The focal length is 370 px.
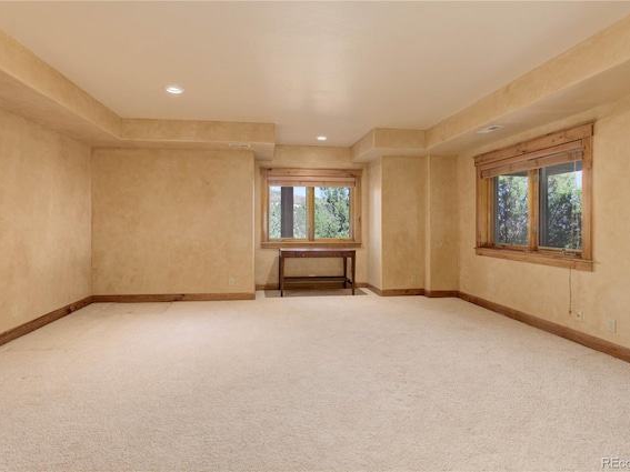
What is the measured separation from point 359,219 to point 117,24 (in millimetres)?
5039

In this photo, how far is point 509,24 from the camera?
8.40ft

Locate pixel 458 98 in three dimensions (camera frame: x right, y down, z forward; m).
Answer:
(1.58, -1.51, 4.06)

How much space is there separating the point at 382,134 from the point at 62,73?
3788 mm

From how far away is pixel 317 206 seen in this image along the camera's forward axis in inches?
274

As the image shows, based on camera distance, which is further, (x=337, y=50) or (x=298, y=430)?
(x=337, y=50)

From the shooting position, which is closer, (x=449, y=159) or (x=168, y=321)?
(x=168, y=321)

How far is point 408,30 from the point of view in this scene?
2.64 metres

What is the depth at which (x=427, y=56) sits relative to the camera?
304 centimetres

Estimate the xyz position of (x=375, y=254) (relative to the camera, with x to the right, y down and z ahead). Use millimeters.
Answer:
(1035, 327, 6371)

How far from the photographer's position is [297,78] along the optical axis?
3.52 m

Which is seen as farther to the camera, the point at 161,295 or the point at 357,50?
the point at 161,295

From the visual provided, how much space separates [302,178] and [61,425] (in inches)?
207

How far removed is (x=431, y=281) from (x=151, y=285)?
426 cm

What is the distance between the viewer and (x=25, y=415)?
2.16 metres

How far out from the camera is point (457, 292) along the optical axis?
5857 mm

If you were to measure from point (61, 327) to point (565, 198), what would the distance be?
5.67 metres

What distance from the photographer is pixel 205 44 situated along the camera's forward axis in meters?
2.87

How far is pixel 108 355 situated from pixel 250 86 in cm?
281

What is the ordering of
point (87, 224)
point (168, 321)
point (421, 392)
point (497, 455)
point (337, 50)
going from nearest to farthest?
point (497, 455)
point (421, 392)
point (337, 50)
point (168, 321)
point (87, 224)

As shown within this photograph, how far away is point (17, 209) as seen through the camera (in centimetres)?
372

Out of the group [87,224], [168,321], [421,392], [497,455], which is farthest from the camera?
[87,224]

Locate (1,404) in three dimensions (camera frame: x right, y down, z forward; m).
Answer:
(-1.93, 1.04, 2.30)
